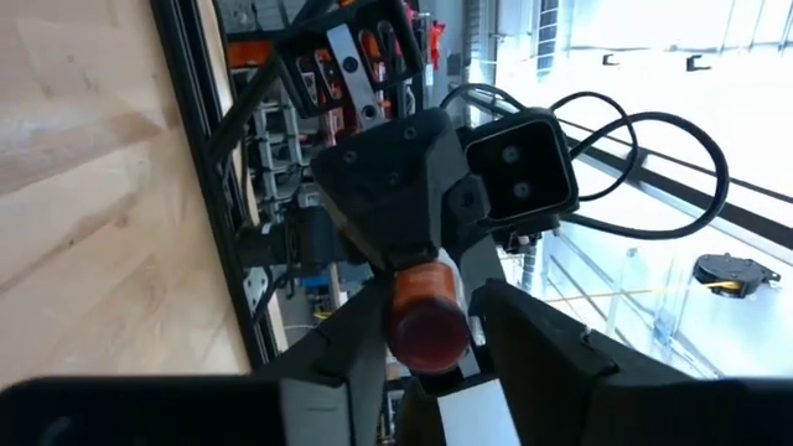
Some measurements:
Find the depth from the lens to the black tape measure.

80.9 in

